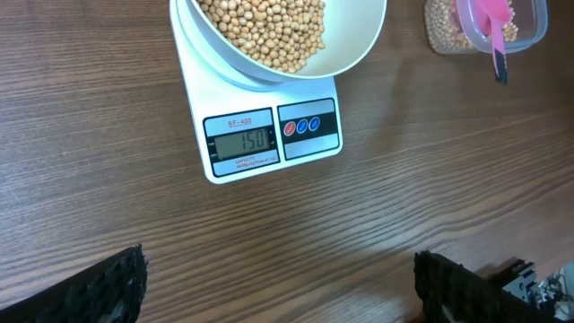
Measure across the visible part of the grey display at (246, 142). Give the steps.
Real span ≈ 5.0 cm
Edges: (216, 149), (267, 138)
Span in pixels = √((267 - 216)² + (149 - 138)²) = 52 px
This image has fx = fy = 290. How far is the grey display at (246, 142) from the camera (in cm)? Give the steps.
Depth = focal length · real span / span in pixels = 290 · 5.0 / 52 = 27.9 cm
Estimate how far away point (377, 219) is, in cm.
36.1
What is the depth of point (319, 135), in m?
0.31
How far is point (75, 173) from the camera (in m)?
0.23
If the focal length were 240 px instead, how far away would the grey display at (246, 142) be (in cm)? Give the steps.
Depth = focal length · real span / span in pixels = 240 · 5.0 / 52 = 23.1 cm
